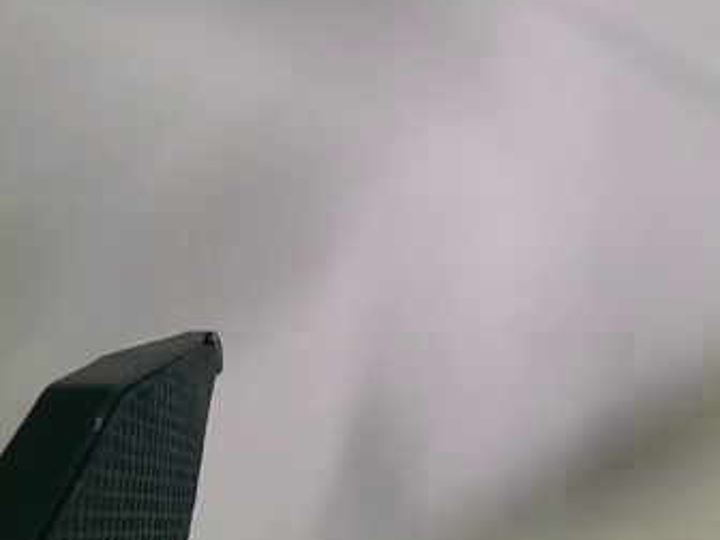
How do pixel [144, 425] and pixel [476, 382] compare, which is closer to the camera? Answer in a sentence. It looks like pixel [144, 425] is nearer.
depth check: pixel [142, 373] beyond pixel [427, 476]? no
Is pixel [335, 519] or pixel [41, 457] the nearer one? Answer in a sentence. It looks like pixel [41, 457] is nearer.
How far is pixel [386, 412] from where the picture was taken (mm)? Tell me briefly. About 174 millimeters.
